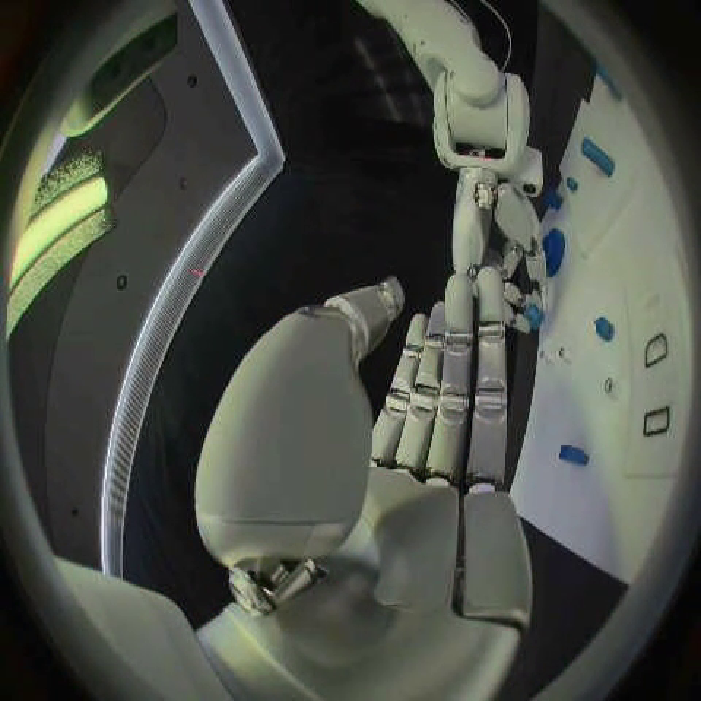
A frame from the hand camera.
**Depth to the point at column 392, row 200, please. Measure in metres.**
around 0.932 metres

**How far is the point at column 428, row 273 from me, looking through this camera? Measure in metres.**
around 0.766 metres

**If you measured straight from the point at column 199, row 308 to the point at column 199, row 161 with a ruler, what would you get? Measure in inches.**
around 29.1 inches

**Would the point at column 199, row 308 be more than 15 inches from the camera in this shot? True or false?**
true

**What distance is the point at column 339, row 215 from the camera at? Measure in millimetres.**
around 957 millimetres

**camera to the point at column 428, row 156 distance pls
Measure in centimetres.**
around 99.5 centimetres

